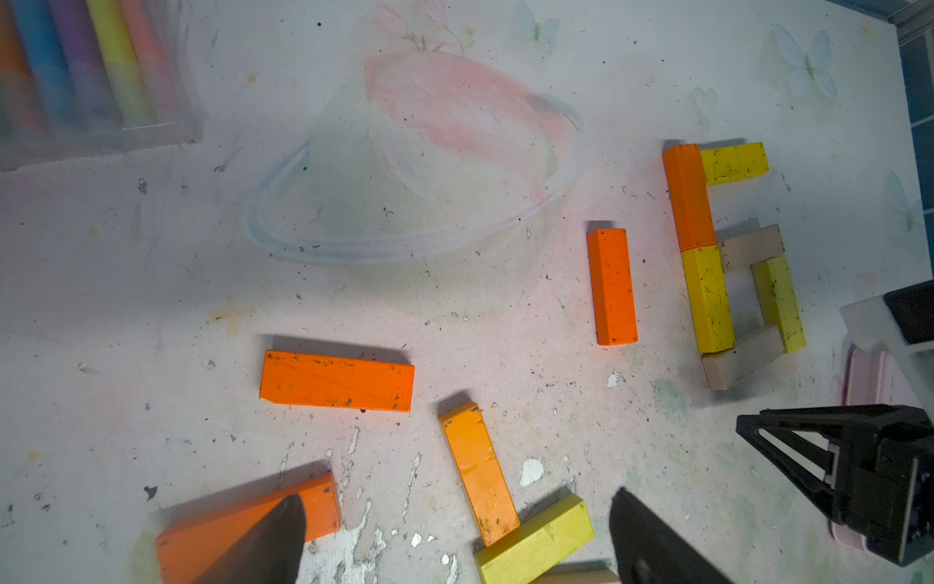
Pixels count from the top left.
Wider than 60 millimetres? I mean the yellow bar seen at <770, 272>. (yes/no)
Answer:
no
Which object lies further away from the lens, the orange bar seen at <462, 422> or the yellow bar seen at <770, 272>?
Answer:
the yellow bar
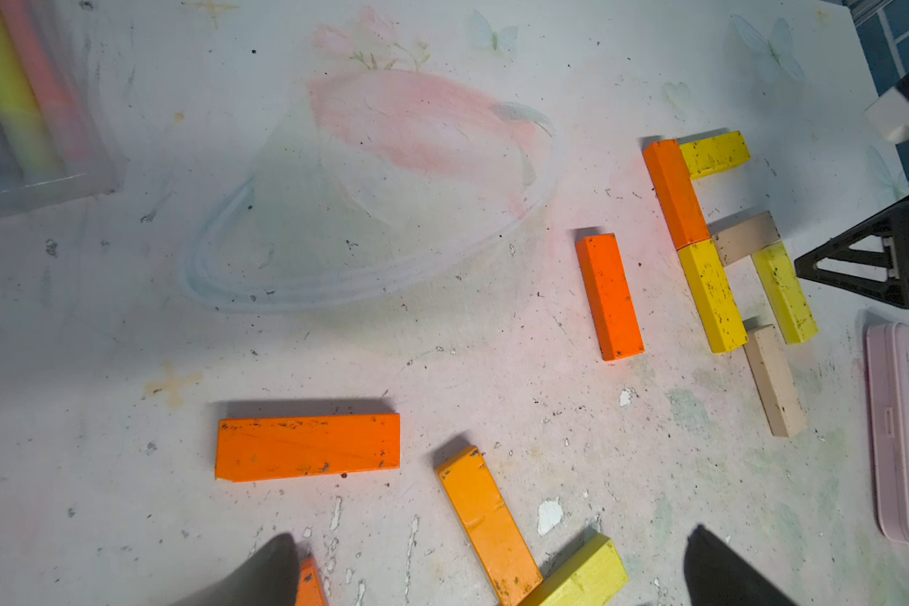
Which object lies further away from the lens, the orange bar seen at <466, 476> or the yellow bar seen at <770, 259>?
Answer:
the yellow bar
